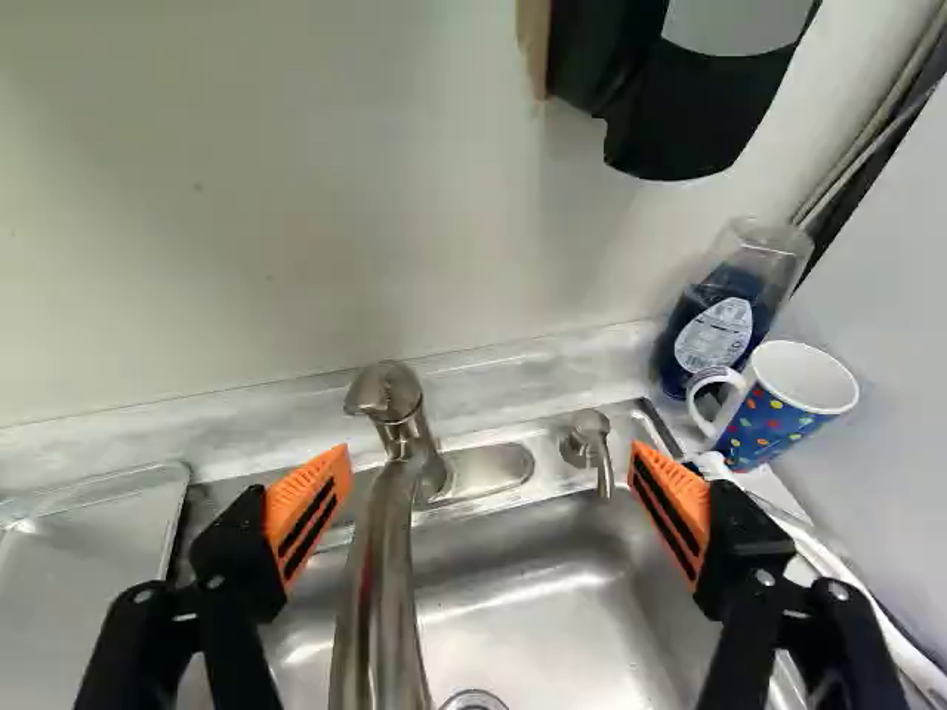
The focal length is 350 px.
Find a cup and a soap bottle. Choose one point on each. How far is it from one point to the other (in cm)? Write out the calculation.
Cup: at (793, 388), depth ≈ 32.0 cm
Soap bottle: at (747, 274), depth ≈ 31.2 cm
Gap in the image plane ≈ 11.3 cm
Depth gap = 32.0 − 31.2 = 0.8 cm
Total distance = √(gap in the image plane² + depth gap²) = √(11.3² + 0.8²) = 11.3 cm
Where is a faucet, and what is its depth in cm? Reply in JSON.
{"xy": [376, 673], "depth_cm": 14.7}
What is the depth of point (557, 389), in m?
0.462
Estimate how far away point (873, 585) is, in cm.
31.8
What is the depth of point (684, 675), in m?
0.402
